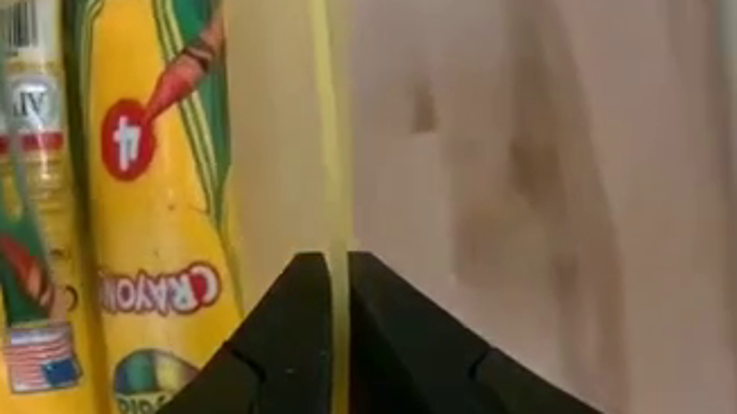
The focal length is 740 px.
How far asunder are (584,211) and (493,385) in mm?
232

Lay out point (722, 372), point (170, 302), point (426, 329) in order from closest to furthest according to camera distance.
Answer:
point (426, 329) → point (170, 302) → point (722, 372)

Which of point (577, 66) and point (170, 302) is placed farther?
point (577, 66)

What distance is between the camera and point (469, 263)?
29.6cm

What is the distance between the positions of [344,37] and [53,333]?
7.66 inches

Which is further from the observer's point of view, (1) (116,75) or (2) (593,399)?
(2) (593,399)

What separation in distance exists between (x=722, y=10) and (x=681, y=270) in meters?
0.10

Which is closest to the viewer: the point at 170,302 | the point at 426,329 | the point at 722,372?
the point at 426,329

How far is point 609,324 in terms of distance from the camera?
11.39 inches

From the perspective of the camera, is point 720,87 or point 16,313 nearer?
point 16,313

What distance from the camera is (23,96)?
0.456 feet

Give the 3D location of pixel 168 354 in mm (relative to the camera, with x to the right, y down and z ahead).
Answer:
(-39, 28, 140)

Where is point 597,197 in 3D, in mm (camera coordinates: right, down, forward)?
(85, -4, 290)

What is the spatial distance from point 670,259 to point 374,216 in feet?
0.36

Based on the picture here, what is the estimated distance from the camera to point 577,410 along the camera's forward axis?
0.07m

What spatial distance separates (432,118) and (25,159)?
185mm

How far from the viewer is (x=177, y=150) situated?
139 mm

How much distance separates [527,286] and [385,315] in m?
0.22

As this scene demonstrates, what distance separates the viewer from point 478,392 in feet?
0.23

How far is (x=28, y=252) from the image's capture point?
141mm

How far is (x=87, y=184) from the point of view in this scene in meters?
0.14

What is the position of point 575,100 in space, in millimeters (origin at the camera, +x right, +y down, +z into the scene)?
(78, -41, 291)

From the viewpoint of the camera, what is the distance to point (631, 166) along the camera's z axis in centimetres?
28.8
